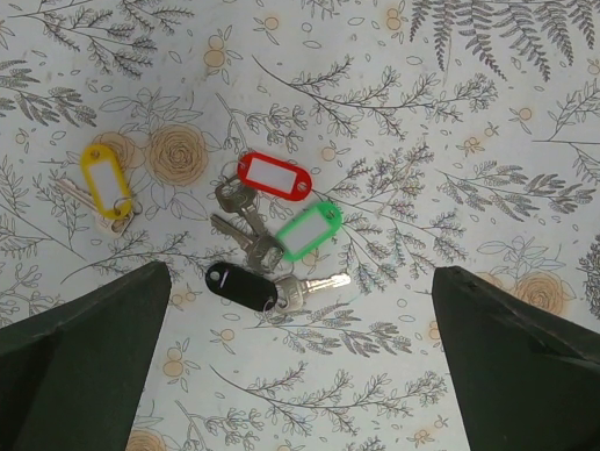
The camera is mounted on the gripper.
Compared to the yellow tag at x=102, y=172, is the black tag at x=233, y=283 down or up on screen?

Down.

The red tag at x=280, y=178 is the destination. Which way should the yellow tag at x=102, y=172 be pushed: left or right?

Right.

If the yellow tag at x=102, y=172 stays put, which way does the black tag at x=233, y=283 go to reach it, right or left?

Left.

